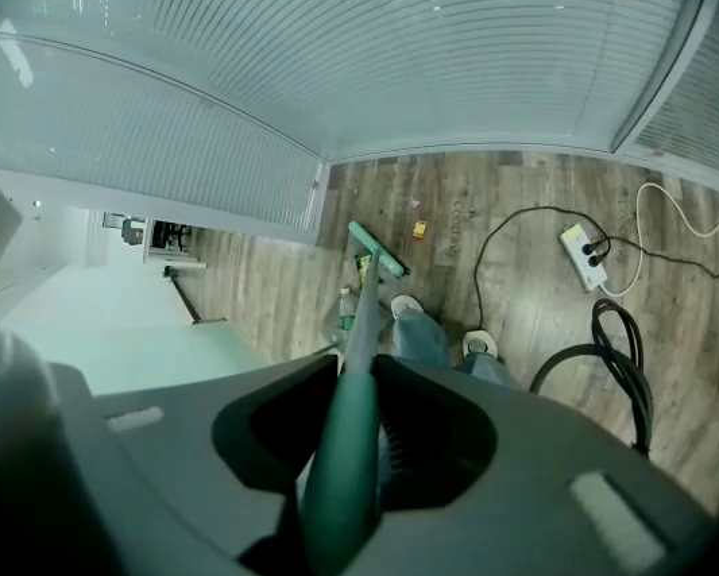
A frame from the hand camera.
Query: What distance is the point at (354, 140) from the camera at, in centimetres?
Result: It's roughly 81.2 cm from the lens.
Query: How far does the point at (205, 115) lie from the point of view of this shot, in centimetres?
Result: The camera is 49.2 cm from the point at (205, 115).
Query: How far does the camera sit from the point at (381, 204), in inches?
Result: Close to 35.0 in.
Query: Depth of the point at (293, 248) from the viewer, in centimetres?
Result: Approximately 124.3 cm.
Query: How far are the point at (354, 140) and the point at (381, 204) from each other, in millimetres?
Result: Looks like 337 mm.
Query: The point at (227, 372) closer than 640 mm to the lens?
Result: Nope
